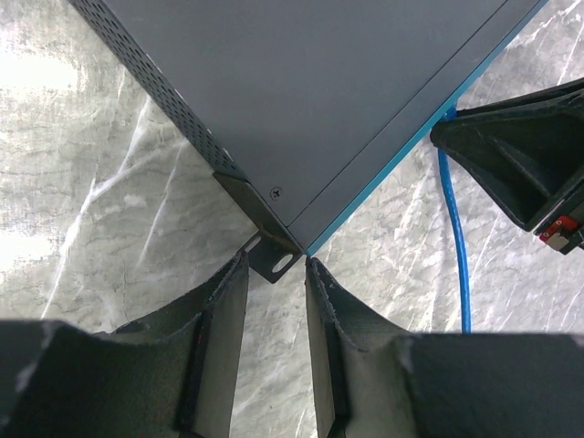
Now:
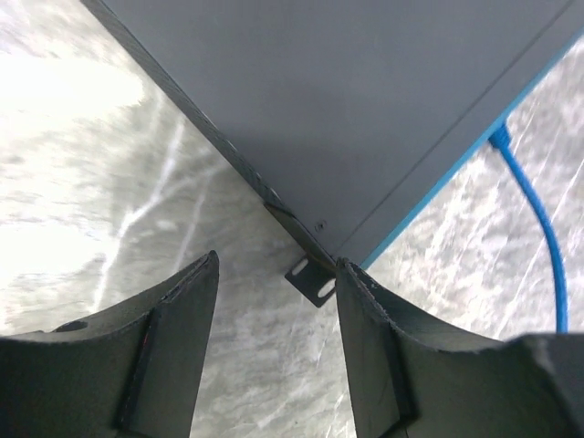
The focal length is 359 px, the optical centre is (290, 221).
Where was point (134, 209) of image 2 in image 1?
[98, 182]
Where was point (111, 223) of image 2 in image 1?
[71, 197]
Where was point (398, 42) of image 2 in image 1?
[379, 12]
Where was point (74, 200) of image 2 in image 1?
[26, 170]
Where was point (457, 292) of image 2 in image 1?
[423, 270]
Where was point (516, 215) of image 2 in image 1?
[475, 197]
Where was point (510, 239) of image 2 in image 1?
[469, 219]
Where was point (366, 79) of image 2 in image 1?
[349, 48]
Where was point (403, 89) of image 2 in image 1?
[383, 61]
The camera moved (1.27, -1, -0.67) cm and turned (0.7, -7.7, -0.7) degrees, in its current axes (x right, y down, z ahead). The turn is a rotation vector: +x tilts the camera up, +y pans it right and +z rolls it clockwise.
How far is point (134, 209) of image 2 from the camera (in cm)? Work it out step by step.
In image 1: (98, 182)
Lens distortion: small
Corrected for the turn = (98, 182) rotated by (-0.7, 7.7, 0.7) degrees = (157, 187)
Parallax in x = 157 − 134 = 23 px
Pixels from centre = 157 − 290 = -133 px
Depth = (focal length × move right − pixels from centre × move ahead) ÷ parallax = (359 × 1.27 − (-133) × (-0.67)) ÷ 23 = (455.93 − 89.11) ÷ 23 = 366.82 ÷ 23 = 15.9 cm
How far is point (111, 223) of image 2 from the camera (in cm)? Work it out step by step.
In image 1: (71, 197)
Lens distortion: small
Corrected for the turn = (71, 197) rotated by (-0.7, 7.7, 0.7) degrees = (133, 201)
Parallax in x = 133 − 111 = 22 px
Pixels from centre = 133 − 290 = -157 px
Depth = (focal length × move right − pixels from centre × move ahead) ÷ parallax = (359 × 1.27 − (-157) × (-0.67)) ÷ 22 = (455.93 − 105.19) ÷ 22 = 350.74 ÷ 22 = 15.9 cm
